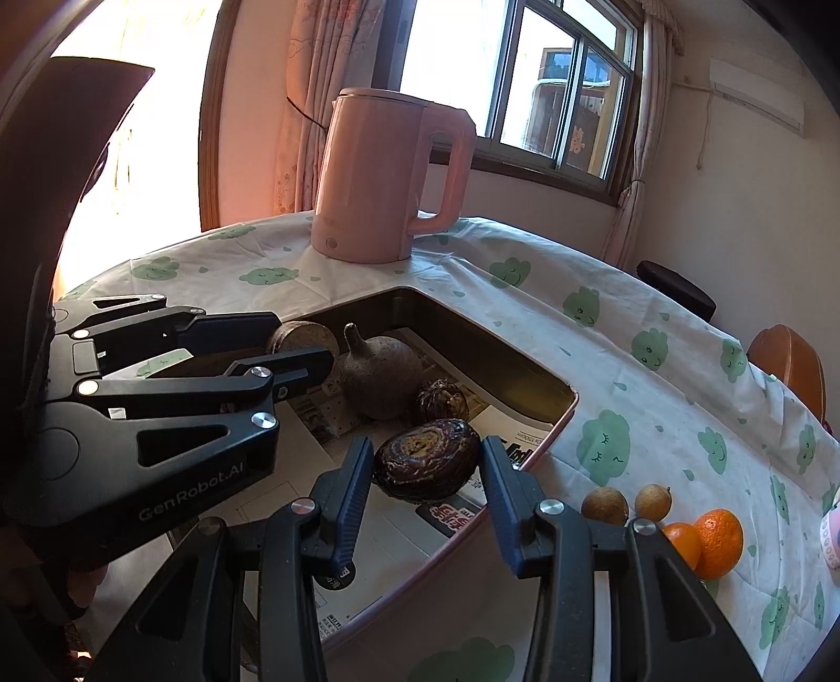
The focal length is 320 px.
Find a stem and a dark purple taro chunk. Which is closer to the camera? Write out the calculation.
Stem: at (354, 339), depth: about 16.4 cm
Dark purple taro chunk: at (428, 464), depth: about 10.6 cm
Depths: 10.6 < 16.4
Answer: dark purple taro chunk
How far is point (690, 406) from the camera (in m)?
0.242
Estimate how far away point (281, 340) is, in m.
0.138
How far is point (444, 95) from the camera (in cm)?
95.8
